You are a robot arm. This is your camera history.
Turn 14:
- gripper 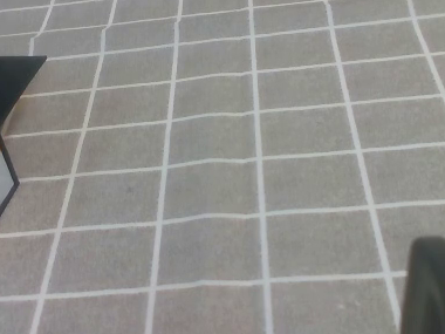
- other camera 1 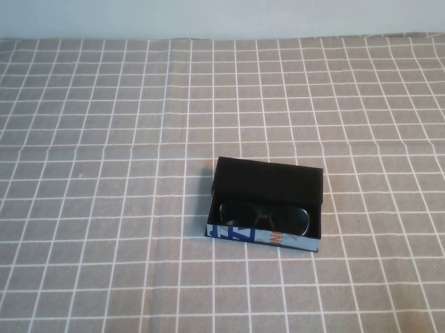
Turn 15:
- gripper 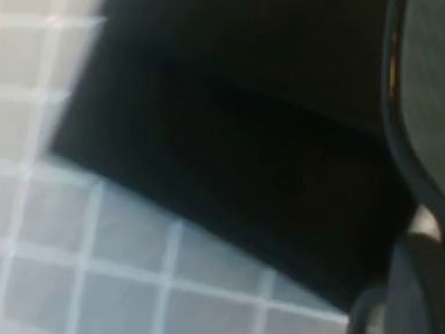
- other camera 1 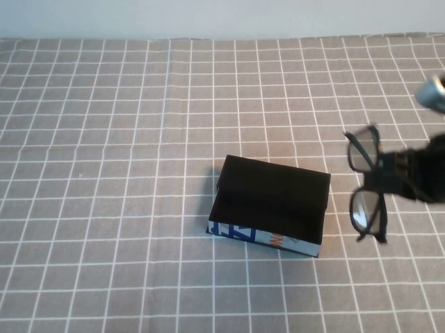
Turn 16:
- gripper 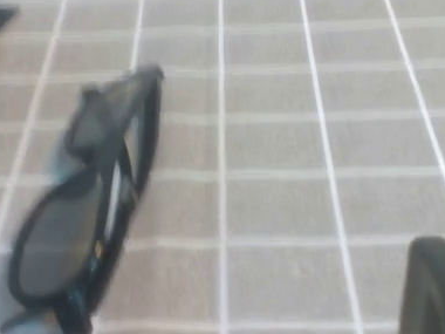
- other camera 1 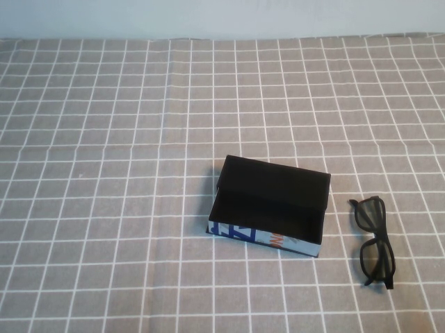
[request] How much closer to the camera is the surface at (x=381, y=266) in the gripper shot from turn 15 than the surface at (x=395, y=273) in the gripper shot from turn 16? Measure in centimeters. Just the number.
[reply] 4.1
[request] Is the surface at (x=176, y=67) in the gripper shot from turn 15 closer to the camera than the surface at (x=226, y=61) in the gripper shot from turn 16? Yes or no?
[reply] yes
